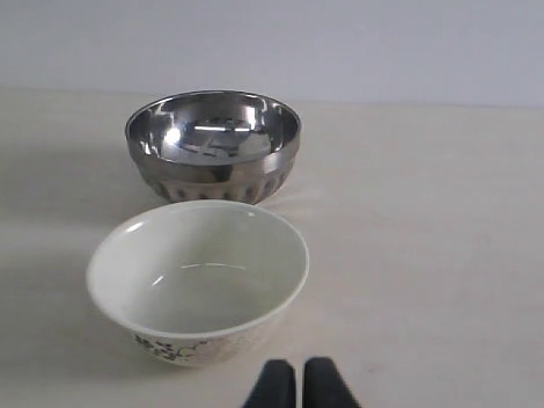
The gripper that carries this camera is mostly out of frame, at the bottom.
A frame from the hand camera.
### Along the approach vector, what's the offset from the TCP to the dimpled steel bowl at (x=225, y=145)? Use a full sentence.
In the pointing direction, the distance still to close between the jaws and the dimpled steel bowl at (x=225, y=145) is 38.9 centimeters.

### Moving forward 50 centimeters along where it's aimed, does the hand stay short of the white bowl at (x=196, y=275)?
no

### Does the dimpled steel bowl at (x=225, y=145) appear on the left or right relative to the tool tip? Use a full sentence.
The lateral correction needed for the dimpled steel bowl at (x=225, y=145) is to the left.

### how far is the white bowl at (x=196, y=275) off the gripper centerline, left or right? Use a full sentence.
The lateral move that lines the hand up with the white bowl at (x=196, y=275) is 7.1 centimeters left.

